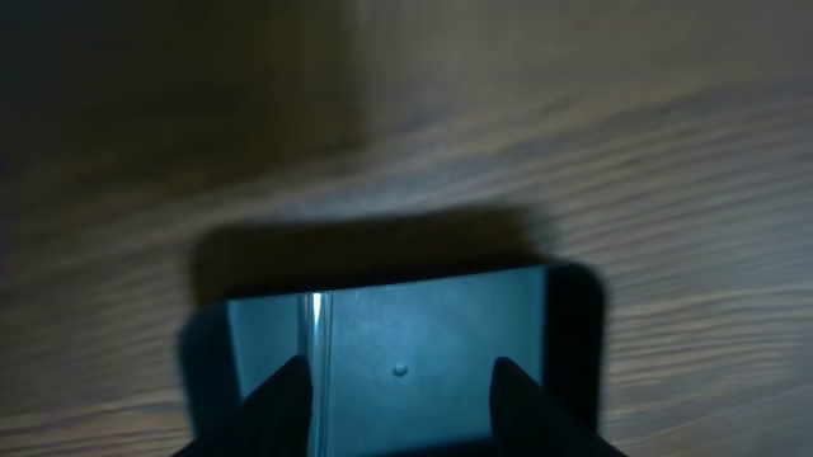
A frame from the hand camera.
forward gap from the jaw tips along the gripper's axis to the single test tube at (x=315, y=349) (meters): 0.086
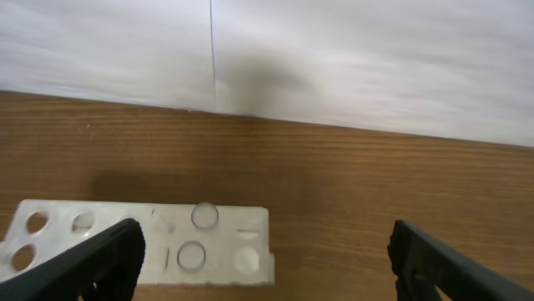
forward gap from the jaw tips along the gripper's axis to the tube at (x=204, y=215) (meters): 0.087
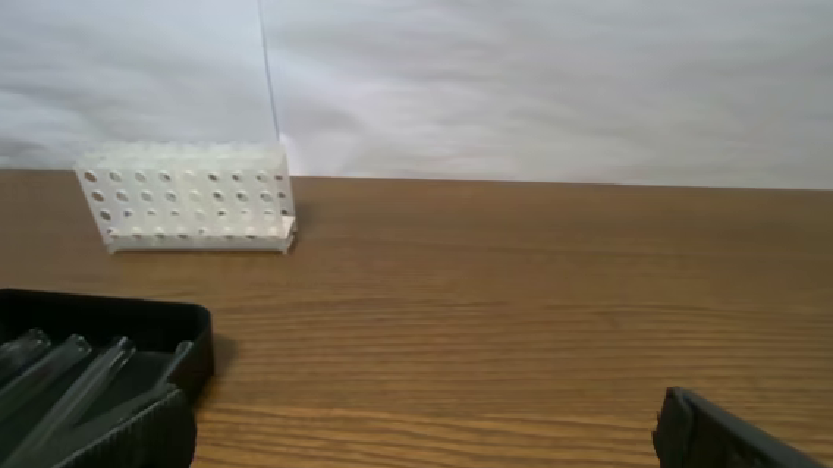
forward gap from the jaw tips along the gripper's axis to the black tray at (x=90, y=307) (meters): 0.209
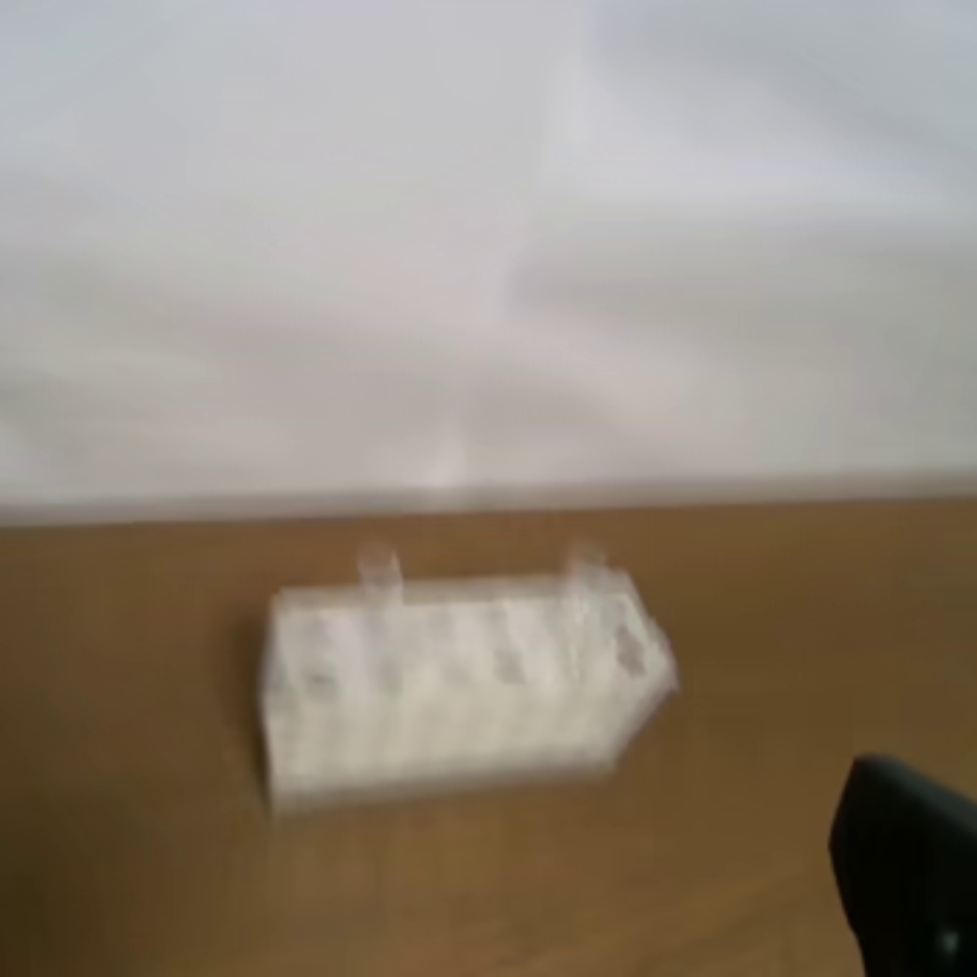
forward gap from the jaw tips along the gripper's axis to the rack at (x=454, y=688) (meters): 0.236
